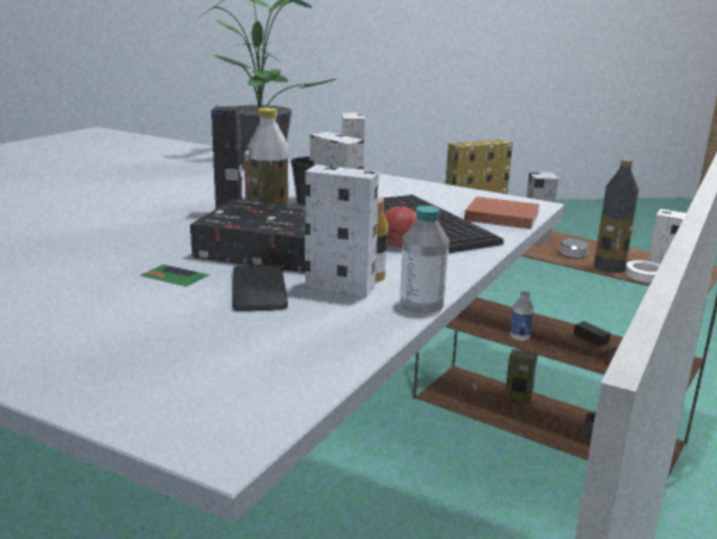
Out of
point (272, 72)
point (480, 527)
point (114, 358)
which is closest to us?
point (114, 358)

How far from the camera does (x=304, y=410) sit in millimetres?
773

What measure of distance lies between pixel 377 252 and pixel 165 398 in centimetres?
41.1

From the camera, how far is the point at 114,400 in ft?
2.57

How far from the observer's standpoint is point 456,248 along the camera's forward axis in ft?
4.05

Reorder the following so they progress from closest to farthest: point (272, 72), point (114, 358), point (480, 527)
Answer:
point (114, 358), point (272, 72), point (480, 527)

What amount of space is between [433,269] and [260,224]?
31.8 cm

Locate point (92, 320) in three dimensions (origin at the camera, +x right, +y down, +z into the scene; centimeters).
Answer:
(-33.6, 6.4, 96.1)

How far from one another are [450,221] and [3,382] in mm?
788

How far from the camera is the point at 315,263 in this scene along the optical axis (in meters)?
1.06

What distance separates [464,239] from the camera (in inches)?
49.21

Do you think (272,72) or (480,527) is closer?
(272,72)

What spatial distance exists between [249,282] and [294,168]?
432 millimetres

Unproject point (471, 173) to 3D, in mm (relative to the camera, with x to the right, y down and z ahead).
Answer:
(345, -291, 2267)

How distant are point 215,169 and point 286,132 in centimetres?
41.1

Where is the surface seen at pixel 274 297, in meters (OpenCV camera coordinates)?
(-0.113, 0.038, 1.023)

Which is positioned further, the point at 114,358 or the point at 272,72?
the point at 272,72

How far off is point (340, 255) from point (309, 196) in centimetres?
9.2

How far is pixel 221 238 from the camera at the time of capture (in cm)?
115.3

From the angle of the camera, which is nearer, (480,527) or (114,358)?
(114,358)

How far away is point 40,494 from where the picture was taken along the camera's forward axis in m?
2.06

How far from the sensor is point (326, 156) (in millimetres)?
1253

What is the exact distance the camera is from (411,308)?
101.0 centimetres
